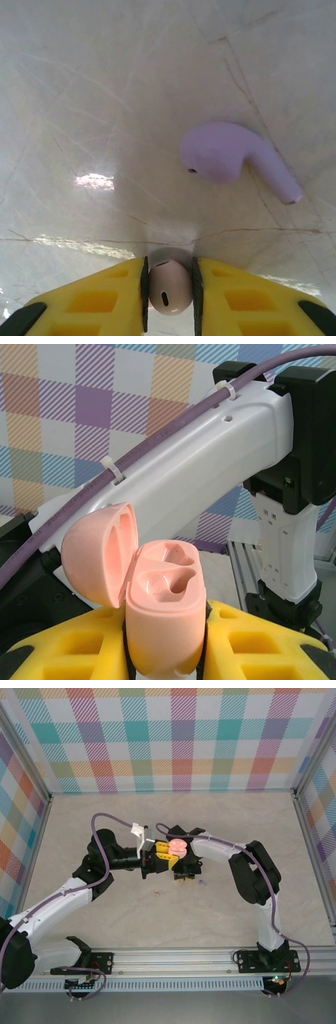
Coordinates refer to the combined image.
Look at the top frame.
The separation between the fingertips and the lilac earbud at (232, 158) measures 5.0 centimeters.
